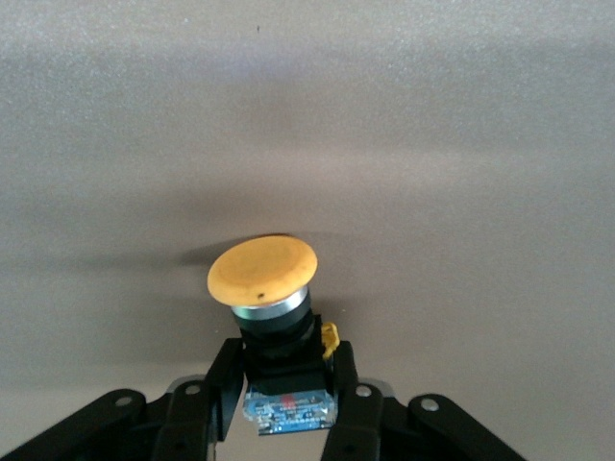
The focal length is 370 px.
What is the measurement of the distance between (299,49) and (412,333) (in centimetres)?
12.8

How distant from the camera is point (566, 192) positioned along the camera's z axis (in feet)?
0.479

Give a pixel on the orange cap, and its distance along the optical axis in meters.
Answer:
(261, 270), 0.129 meters

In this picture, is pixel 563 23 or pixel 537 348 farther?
pixel 537 348

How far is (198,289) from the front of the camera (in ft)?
0.516

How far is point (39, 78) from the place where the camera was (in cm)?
12.1

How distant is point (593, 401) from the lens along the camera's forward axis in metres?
0.196

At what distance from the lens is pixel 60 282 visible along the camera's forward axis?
0.502ft

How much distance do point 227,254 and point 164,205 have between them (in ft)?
0.101

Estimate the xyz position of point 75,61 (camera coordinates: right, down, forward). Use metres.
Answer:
(-0.076, -0.056, 0.120)

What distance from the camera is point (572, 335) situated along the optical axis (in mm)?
177

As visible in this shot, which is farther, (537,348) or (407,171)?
(537,348)

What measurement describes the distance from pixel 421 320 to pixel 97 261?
0.461 feet

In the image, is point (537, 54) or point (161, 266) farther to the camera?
point (161, 266)

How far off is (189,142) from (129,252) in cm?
5.2

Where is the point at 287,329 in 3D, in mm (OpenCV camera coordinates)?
(-8, 34, 134)

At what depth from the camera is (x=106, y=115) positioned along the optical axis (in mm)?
127

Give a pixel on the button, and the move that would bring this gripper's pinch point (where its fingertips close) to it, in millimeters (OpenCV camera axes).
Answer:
[270, 289], offset (-3, -44, -43)

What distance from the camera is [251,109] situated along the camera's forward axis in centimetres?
12.8
